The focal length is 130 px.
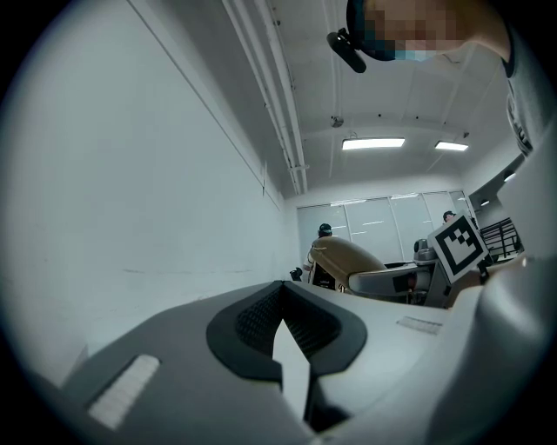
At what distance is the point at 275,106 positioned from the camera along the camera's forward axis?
110.5 centimetres

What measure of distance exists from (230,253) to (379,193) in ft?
9.913

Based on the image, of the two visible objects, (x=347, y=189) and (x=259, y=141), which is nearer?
(x=259, y=141)

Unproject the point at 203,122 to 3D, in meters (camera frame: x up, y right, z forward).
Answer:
(0.634, -0.489, 0.656)

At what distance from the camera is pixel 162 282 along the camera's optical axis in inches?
15.51

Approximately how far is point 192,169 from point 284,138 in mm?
1304

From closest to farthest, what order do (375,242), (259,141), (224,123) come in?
(224,123), (259,141), (375,242)

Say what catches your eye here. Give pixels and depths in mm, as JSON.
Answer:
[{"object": "case", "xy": [348, 260], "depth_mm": 180}]

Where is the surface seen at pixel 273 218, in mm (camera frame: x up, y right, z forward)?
(42, -87, 1977)

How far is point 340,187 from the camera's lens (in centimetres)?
265.4

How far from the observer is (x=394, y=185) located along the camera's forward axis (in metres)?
2.338

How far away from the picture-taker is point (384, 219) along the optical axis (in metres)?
2.248

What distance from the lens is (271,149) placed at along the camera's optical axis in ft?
7.710

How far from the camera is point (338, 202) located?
2.575 meters

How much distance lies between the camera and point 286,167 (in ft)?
9.733

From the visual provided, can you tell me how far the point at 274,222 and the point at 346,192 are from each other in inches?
68.51

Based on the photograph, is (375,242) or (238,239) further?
(375,242)

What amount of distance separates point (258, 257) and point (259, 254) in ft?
0.179
